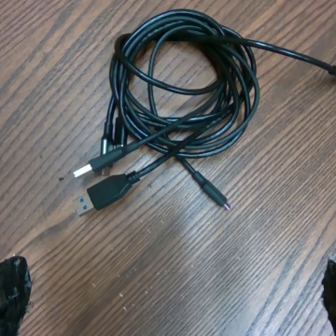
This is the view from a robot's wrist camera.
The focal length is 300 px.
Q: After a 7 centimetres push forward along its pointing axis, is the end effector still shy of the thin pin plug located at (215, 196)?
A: Yes
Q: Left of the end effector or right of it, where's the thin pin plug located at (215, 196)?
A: right
